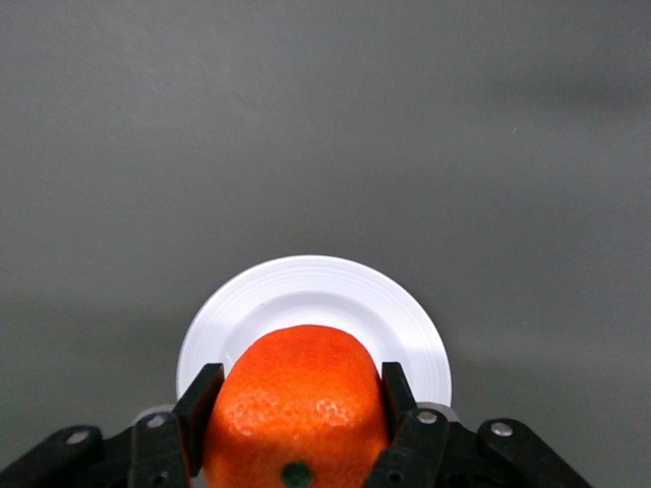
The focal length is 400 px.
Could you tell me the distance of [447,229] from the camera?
0.332 m

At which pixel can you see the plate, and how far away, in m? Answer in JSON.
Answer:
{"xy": [305, 295], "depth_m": 0.323}

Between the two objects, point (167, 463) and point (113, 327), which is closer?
point (167, 463)

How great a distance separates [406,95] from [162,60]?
20.6 centimetres

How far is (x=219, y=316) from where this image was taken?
31.9 cm

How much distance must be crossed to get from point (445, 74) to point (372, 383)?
0.898ft

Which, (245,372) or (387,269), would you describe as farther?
(387,269)

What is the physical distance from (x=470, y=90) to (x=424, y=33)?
0.195 ft

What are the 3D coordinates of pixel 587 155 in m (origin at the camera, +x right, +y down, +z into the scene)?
(0.212, -0.076, 0.320)

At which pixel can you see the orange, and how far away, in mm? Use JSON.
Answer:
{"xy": [297, 407], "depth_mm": 118}

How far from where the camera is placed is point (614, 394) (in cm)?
34.2

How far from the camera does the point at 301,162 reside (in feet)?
1.090

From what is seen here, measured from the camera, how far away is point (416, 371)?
0.320 m

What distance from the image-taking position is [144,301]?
354 millimetres

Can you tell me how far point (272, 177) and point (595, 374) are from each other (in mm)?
329

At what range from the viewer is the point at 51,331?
1.186ft

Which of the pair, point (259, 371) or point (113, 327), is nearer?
point (259, 371)

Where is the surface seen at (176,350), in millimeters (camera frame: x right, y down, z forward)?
(-138, 93, 357)

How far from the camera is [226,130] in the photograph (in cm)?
33.2
